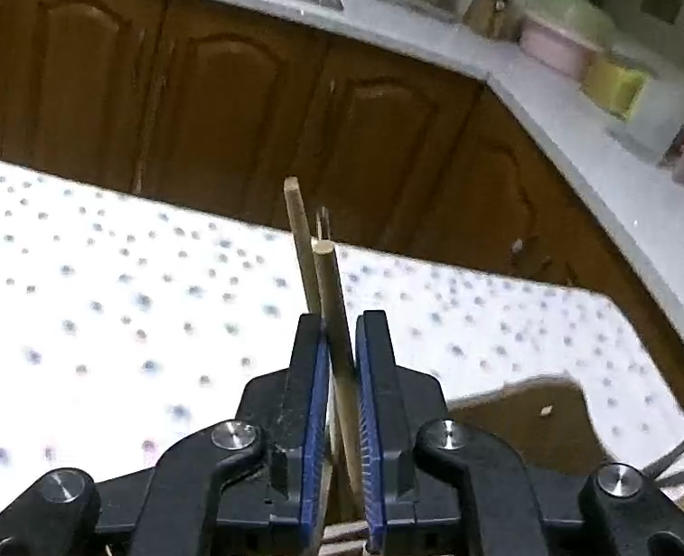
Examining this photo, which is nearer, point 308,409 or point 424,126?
point 308,409

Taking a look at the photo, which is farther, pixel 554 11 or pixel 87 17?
pixel 554 11

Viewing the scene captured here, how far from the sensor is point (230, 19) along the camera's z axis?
3.360 ft

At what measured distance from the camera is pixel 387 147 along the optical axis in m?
1.25

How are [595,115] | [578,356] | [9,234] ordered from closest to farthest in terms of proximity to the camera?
[9,234] < [578,356] < [595,115]

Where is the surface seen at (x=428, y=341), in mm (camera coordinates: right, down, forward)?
(73, 54, 468)

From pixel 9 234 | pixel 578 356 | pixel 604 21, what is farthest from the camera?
pixel 604 21

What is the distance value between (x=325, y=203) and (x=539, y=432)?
1.17 metres

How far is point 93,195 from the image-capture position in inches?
18.01

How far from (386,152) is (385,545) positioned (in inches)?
48.66

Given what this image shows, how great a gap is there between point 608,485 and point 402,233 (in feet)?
4.47

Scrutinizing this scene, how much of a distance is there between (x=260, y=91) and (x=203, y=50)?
0.15 metres

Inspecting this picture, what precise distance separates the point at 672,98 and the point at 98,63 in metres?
1.21

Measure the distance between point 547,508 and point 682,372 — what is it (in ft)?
1.99

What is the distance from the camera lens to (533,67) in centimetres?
136.2

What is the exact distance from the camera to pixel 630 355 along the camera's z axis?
53.9cm

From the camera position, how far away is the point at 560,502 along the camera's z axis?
7.4 cm

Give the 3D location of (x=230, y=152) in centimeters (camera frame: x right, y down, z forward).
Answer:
(-25.3, -28.1, 122.6)

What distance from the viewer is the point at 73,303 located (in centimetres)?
36.4

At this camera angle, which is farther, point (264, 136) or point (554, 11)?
point (554, 11)

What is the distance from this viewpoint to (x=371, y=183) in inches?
51.71

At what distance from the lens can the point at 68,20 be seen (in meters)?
0.97

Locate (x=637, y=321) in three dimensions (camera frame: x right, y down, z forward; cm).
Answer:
(37.6, 6.7, 64.4)
